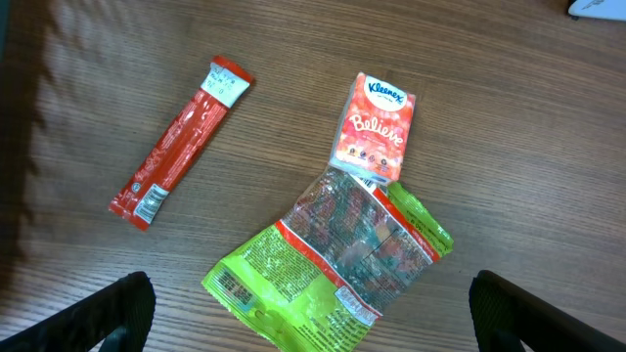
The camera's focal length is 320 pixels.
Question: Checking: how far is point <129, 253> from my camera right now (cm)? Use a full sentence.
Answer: Point <129, 253> sits 26.2 centimeters from the camera.

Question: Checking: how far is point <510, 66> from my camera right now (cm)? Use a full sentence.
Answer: Point <510, 66> sits 28.4 centimeters from the camera.

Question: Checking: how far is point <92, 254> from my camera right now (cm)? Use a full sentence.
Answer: Point <92, 254> sits 25.8 centimeters from the camera.

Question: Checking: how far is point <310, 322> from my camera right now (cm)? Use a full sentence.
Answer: Point <310, 322> sits 26.8 centimeters from the camera.

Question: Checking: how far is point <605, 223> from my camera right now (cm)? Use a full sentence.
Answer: Point <605, 223> sits 31.4 centimeters from the camera.

